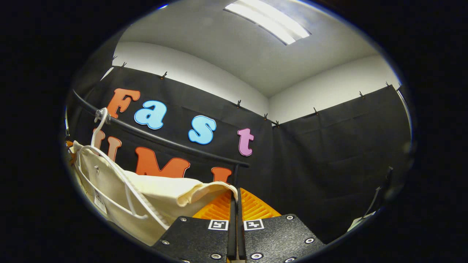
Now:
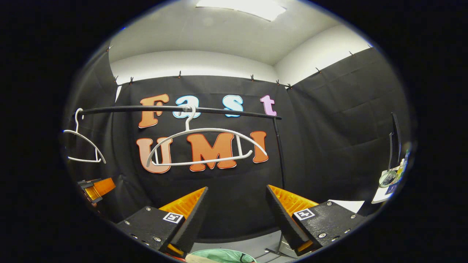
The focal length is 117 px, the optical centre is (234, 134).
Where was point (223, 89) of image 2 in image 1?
[199, 107]
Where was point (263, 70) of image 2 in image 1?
[255, 100]
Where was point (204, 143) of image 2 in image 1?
[153, 162]
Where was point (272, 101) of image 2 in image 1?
[251, 137]
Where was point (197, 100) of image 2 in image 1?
[165, 110]
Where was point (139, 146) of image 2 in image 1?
[93, 136]
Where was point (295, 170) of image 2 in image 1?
hidden
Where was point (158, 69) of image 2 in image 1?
[154, 65]
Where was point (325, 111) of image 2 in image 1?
[310, 160]
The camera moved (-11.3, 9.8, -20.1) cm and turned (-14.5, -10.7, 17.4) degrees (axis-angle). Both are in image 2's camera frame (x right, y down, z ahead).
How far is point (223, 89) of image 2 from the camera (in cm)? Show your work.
Match in image 1: (199, 107)
Lens distortion: too large to triangulate
Depth ≈ 113.7 cm
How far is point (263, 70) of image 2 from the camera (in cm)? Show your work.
Match in image 1: (255, 100)
Lens distortion: too large to triangulate
Depth ≈ 230.0 cm
